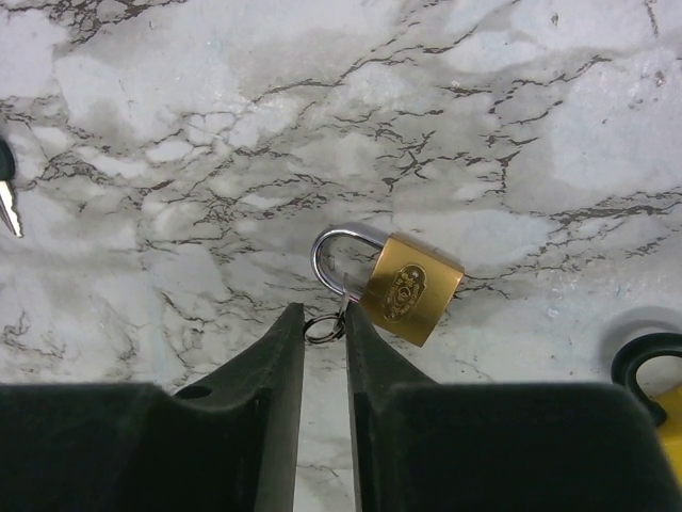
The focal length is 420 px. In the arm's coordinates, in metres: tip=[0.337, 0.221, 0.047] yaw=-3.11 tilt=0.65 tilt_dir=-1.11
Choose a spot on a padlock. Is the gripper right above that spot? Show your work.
Padlock: pixel (406, 296)
Going straight down, the gripper lands at: (352, 283)
Error right in the image ≈ 0.025 m
Error up in the image ≈ 0.001 m
Image right, in the arm's axes = (cos(yaw), sin(yaw)) = (cos(-3.11), sin(-3.11)) = (-1.000, -0.032)
Image up, in the arm's axes = (-sin(yaw), cos(yaw)) = (0.032, -1.000)
Move = error right · image right + error up · image up = 0.025 · (-1.000, -0.032) + 0.001 · (0.032, -1.000) = (-0.025, -0.002) m
Target = tip + move = (0.337, 0.221) + (-0.025, -0.002) = (0.312, 0.219) m
Length of the move = √((-0.025)² + (-0.002)²) = 0.025 m
Lined up (within 0.02 m)? 0.025 ≥ 0.02, so no
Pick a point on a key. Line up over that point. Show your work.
Key: pixel (7, 208)
Going straight down, the gripper lands at: (352, 283)
Error right in the image ≈ -0.192 m
Error up in the image ≈ 0.026 m
Image right, in the arm's axes = (cos(yaw), sin(yaw)) = (cos(-3.11), sin(-3.11)) = (-1.000, -0.032)
Image up, in the arm's axes = (-sin(yaw), cos(yaw)) = (0.032, -1.000)
Move = error right · image right + error up · image up = -0.192 · (-1.000, -0.032) + 0.026 · (0.032, -1.000) = (0.193, -0.020) m
Target = tip + move = (0.337, 0.221) + (0.193, -0.020) = (0.530, 0.201) m
Length of the move = √(0.193² + (-0.020)²) = 0.194 m
Lined up already (within 0.02 m)? 0.194 ≥ 0.02, so no
